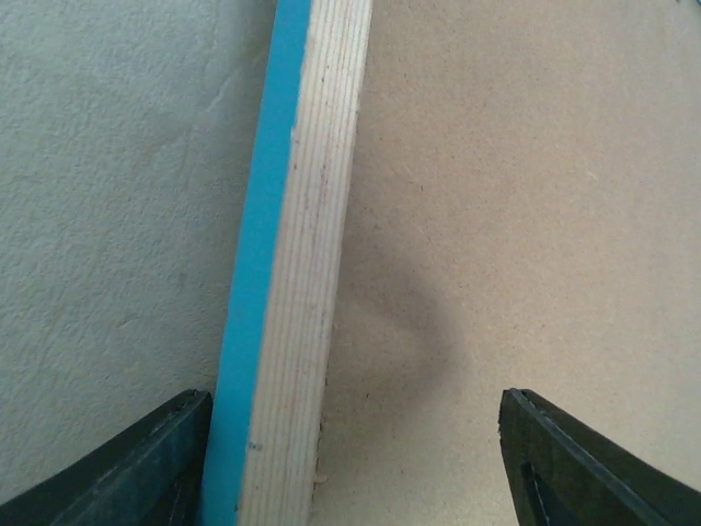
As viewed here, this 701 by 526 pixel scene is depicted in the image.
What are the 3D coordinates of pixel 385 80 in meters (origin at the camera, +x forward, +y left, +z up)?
(0.127, -0.010, 0.055)

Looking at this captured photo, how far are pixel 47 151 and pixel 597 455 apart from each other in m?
0.112

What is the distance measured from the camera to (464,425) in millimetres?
135

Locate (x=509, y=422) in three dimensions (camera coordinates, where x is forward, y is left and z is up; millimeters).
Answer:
(96, -36, -36)

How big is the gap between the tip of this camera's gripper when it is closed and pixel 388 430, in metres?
0.030

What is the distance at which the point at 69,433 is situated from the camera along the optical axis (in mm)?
84

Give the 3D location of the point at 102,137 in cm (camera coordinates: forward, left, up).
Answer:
(9.0, 5.3, 2.7)

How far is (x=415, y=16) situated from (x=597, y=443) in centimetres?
12.9

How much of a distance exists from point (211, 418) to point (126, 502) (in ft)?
0.068

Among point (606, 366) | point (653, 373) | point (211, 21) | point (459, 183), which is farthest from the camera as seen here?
point (653, 373)

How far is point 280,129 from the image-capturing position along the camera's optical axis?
0.084m

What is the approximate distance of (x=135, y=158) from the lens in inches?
3.67

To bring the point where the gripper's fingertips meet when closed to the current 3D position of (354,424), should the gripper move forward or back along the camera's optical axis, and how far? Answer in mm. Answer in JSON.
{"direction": "forward", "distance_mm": 20}

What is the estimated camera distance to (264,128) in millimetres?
87

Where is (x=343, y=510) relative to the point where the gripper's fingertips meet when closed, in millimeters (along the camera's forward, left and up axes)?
(17, 4, -31)

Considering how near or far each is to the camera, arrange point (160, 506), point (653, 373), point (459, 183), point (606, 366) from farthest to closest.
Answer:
point (653, 373)
point (606, 366)
point (459, 183)
point (160, 506)

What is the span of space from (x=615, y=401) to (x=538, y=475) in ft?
0.427

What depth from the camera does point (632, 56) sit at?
21.3 centimetres

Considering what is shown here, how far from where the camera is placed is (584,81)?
7.35 inches

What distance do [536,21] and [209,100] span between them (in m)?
0.141

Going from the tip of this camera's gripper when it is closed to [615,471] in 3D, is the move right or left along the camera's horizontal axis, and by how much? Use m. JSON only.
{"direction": "right", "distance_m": 0.035}

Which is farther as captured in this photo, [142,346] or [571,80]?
[571,80]

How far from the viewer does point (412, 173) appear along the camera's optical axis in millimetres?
130

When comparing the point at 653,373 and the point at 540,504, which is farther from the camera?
the point at 653,373

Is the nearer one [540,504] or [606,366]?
[540,504]

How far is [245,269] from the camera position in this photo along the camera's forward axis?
0.275 ft

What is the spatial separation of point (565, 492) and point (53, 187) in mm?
111
